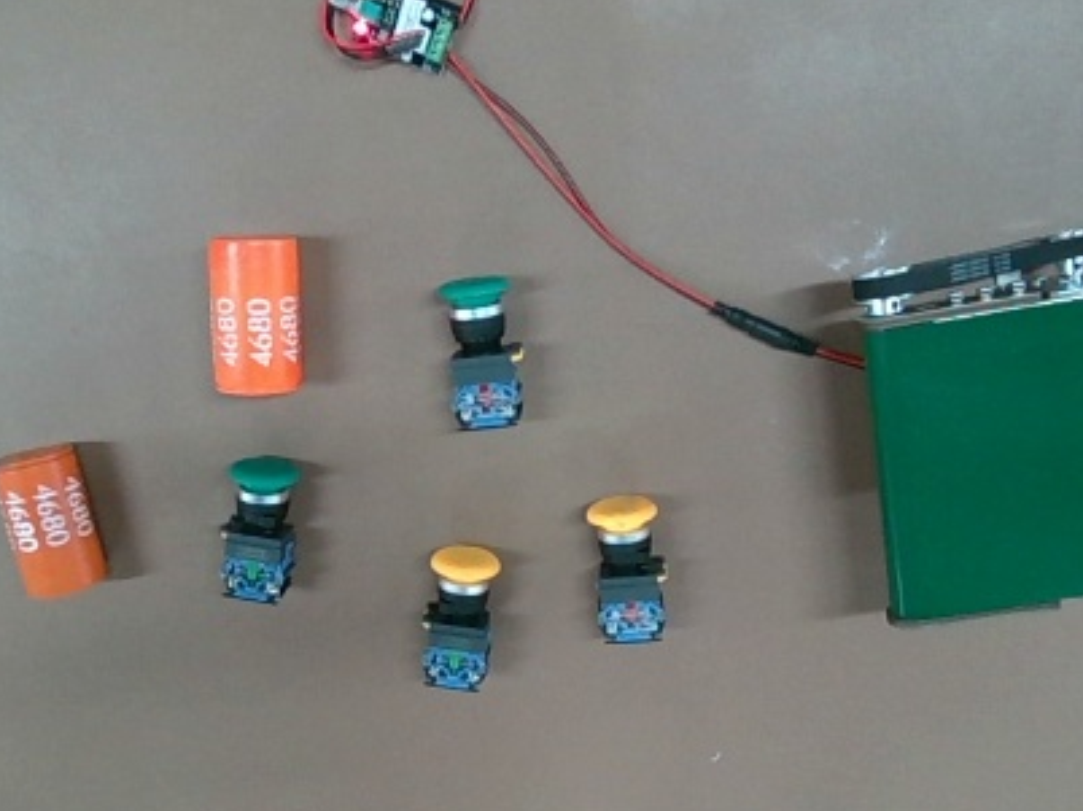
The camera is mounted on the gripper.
Distance of the small circuit board @ [397, 9] relative to the green-capped button @ [265, 475]? A rough figure will do. Answer in a sentence.
I'd say 25 centimeters.

Please tell me how long the orange cylinder @ [36, 486] is. A rough figure will do. Tell me briefly.
Estimated 8 centimeters.

